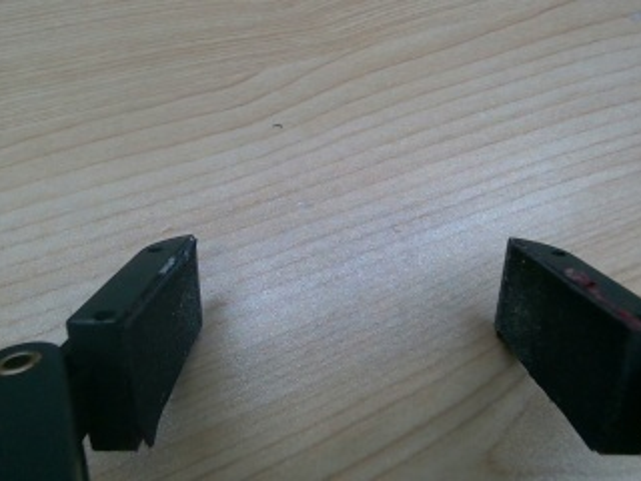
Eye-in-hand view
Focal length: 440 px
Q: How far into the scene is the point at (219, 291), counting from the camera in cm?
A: 11.5 centimeters
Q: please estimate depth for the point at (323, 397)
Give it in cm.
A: 10.5 centimeters
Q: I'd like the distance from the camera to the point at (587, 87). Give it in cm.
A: 15.4 centimeters
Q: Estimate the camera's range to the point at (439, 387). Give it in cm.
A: 10.7 centimeters
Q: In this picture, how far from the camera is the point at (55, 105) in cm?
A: 14.2 centimeters
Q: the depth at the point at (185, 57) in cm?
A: 15.5 centimeters
